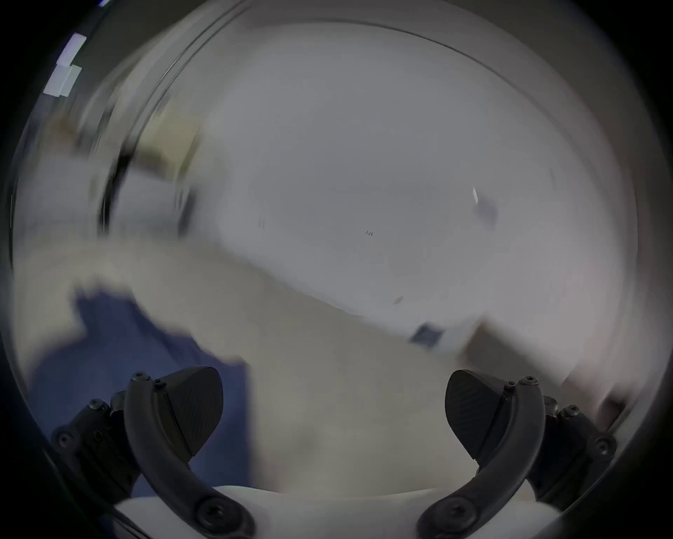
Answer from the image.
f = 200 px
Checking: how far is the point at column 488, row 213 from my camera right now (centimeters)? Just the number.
107.8
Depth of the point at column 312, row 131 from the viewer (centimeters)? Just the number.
110.4
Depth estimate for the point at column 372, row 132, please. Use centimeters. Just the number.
107.4
